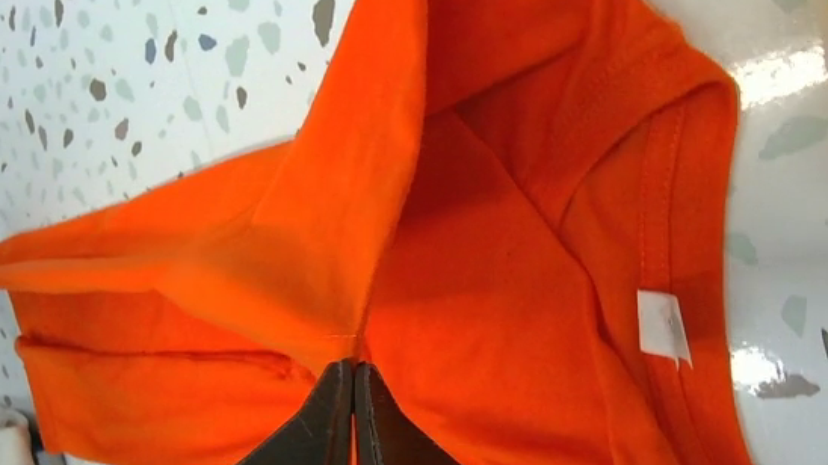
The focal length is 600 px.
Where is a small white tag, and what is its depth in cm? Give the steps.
Position in the image: (661, 320)
Edge pixels: (662, 294), (665, 355)
Span in the image = √((665 − 662)² + (355 − 294)²) = 61 px
True span ≈ 2.5 cm
Distance = focal length × true span / span in the image = 600 × 2.5 / 61 = 24.6 cm
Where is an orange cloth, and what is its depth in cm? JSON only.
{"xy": [506, 98], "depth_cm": 25.8}
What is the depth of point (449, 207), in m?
0.28
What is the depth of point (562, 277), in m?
0.26
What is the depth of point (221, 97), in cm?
36.1
